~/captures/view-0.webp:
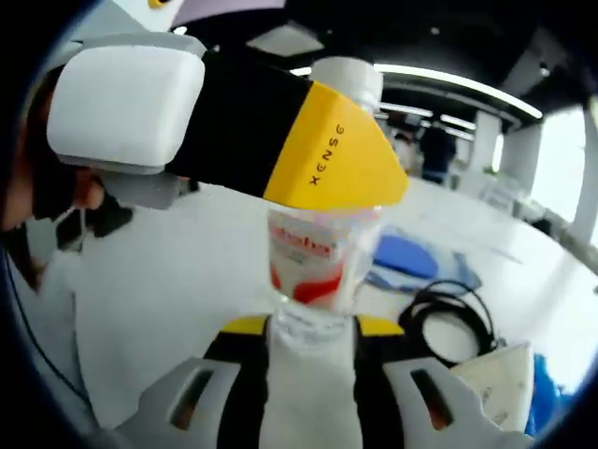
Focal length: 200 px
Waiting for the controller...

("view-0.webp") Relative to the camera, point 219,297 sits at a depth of 17 cm.
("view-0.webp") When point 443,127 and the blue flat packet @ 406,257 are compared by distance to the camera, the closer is the blue flat packet @ 406,257.
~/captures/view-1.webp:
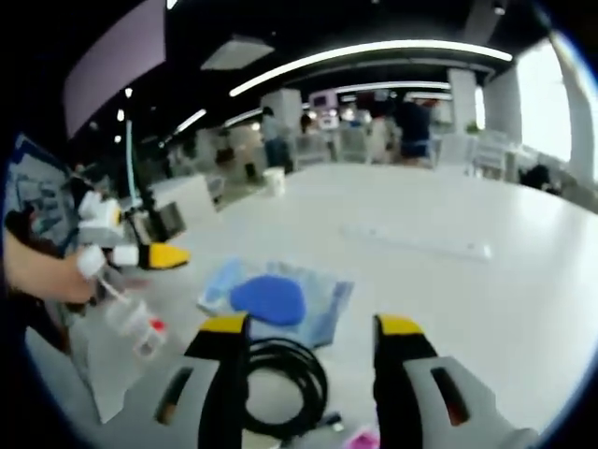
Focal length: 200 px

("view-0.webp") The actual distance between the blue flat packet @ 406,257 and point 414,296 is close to 6 cm.
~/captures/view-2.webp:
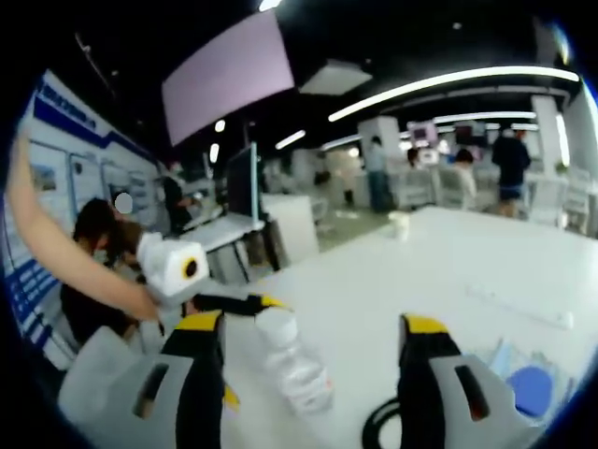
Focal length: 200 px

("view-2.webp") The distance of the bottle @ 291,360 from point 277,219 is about 185 cm.
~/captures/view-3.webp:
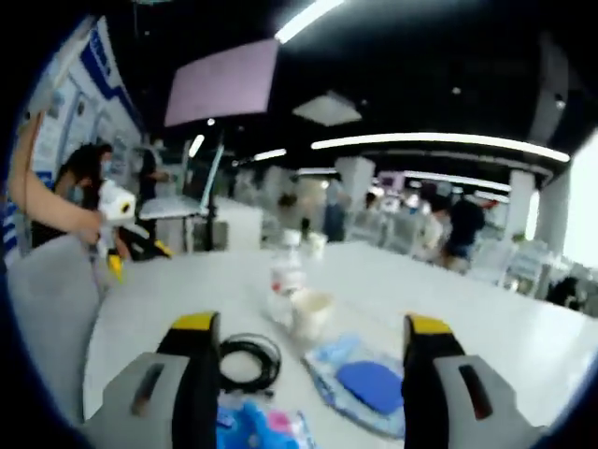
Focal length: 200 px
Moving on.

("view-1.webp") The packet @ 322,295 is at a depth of 24 cm.
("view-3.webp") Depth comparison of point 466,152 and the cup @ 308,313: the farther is point 466,152.
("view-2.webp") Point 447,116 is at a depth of 322 cm.
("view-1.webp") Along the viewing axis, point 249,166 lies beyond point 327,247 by 388 cm.
